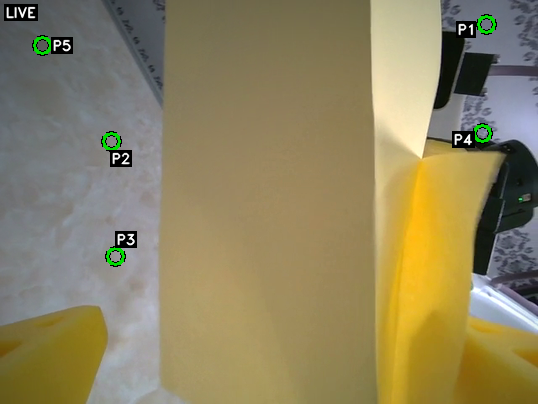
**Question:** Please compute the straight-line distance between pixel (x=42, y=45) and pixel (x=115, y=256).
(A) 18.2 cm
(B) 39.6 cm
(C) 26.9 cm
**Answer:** C

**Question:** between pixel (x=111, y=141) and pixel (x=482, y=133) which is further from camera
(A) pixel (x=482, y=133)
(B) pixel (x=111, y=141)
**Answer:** A

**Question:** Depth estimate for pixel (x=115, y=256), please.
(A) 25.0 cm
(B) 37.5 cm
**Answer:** B

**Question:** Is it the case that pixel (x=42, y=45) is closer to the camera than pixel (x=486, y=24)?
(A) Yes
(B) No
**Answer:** A

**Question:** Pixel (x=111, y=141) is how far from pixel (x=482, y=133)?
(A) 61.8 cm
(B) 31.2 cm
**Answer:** A

